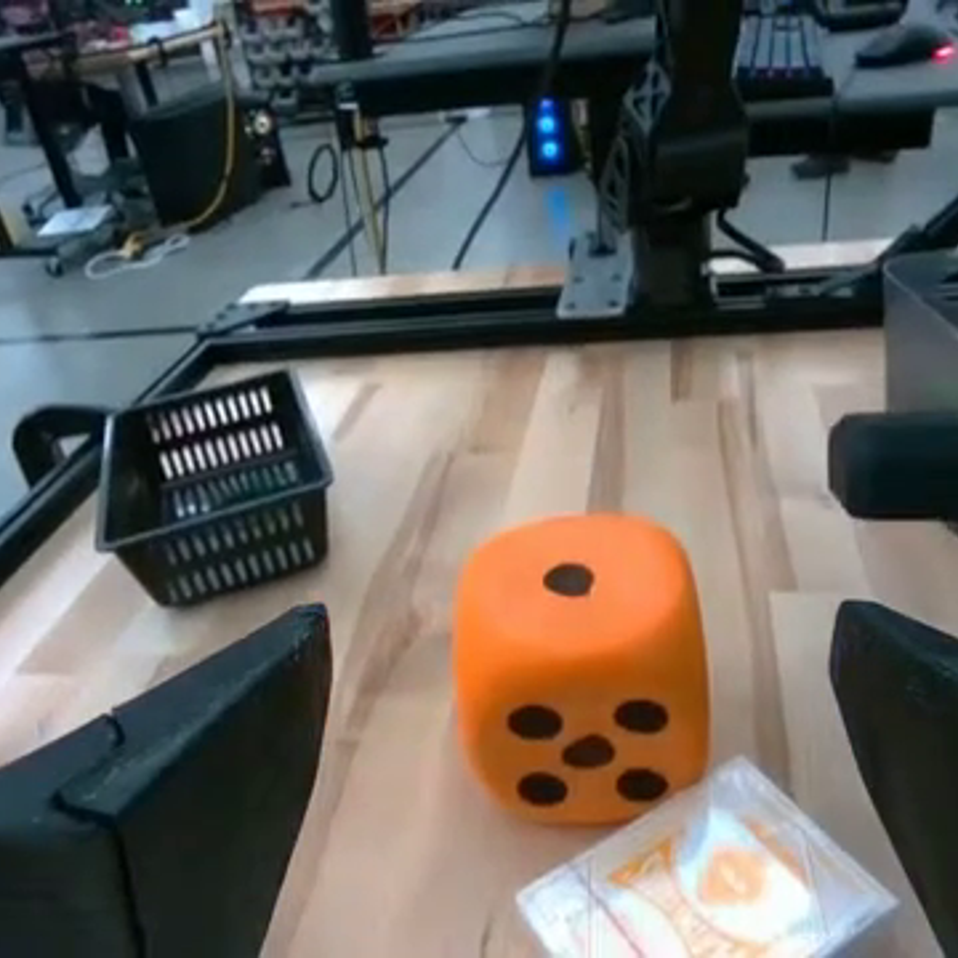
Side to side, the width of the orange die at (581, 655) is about 7.8cm.
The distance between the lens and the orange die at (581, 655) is 26.0cm.
